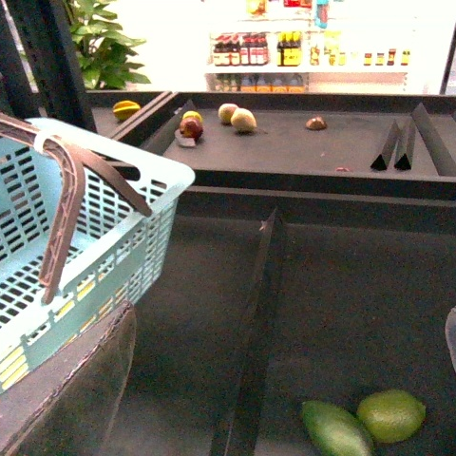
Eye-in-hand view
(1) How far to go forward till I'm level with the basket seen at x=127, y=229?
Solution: Approx. 0.252 m.
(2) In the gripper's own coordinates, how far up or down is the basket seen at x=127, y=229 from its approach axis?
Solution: It's 0.116 m down in the gripper's frame.
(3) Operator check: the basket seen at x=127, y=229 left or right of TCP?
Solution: Pretty sure it's left.
